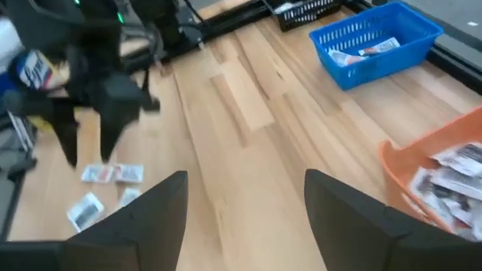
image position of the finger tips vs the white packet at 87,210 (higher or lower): higher
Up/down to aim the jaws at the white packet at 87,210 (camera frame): down
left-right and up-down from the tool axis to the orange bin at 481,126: right by 29cm, then down by 5cm
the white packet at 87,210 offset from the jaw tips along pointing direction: 28cm
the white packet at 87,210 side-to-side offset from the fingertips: left by 22cm
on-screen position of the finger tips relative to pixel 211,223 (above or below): above
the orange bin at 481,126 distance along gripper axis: 21cm
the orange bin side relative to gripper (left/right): right
